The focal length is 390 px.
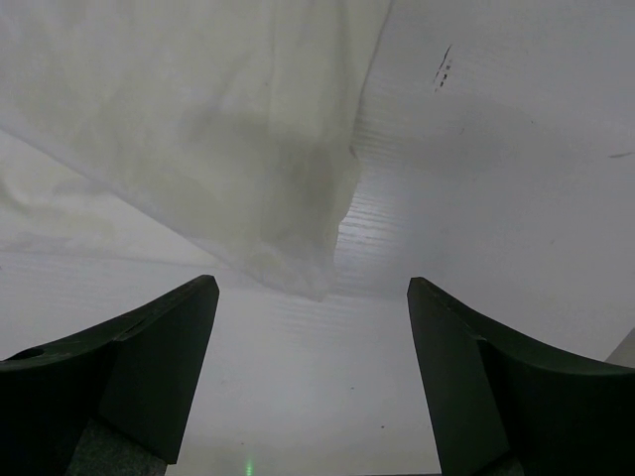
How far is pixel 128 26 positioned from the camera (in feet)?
0.481

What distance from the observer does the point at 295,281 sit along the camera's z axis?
8.77 inches

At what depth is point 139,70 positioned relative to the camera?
6.09 inches

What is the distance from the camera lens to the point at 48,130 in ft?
0.525

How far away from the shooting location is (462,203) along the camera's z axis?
8.45 inches

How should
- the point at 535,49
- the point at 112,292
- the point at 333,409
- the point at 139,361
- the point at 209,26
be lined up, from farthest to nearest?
the point at 333,409 → the point at 112,292 → the point at 535,49 → the point at 209,26 → the point at 139,361

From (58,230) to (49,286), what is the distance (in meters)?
0.036

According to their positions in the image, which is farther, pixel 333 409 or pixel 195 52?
pixel 333 409

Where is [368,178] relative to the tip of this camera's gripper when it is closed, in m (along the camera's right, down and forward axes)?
(0.027, -0.048, 0.048)

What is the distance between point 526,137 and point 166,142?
6.96 inches

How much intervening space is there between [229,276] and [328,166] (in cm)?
8.2

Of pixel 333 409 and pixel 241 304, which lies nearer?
pixel 241 304

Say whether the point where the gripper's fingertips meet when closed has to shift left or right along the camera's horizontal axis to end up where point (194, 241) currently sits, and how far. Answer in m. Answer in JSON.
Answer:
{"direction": "left", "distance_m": 0.061}

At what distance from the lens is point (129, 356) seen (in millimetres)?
86

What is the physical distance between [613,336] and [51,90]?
0.390 m

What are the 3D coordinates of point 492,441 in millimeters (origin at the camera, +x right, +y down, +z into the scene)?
(32, 40, 75)

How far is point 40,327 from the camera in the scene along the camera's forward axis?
21.1 cm

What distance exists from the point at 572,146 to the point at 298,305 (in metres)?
0.176

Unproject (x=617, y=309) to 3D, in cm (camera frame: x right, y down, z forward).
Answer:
(21.6, 5.5, 28.5)

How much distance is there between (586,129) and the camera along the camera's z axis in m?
0.203

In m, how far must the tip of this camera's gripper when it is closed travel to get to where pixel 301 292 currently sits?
0.081

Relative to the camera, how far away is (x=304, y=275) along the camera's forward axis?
0.728 feet

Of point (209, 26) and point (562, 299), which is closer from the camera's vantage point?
point (209, 26)

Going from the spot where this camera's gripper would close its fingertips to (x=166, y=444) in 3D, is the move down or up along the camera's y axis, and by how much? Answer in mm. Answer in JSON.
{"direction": "down", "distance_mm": 38}

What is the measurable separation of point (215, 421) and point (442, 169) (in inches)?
9.13

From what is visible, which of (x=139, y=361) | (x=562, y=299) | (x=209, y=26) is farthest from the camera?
(x=562, y=299)

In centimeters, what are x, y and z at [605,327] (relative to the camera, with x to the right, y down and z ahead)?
(21.3, 7.0, 29.3)
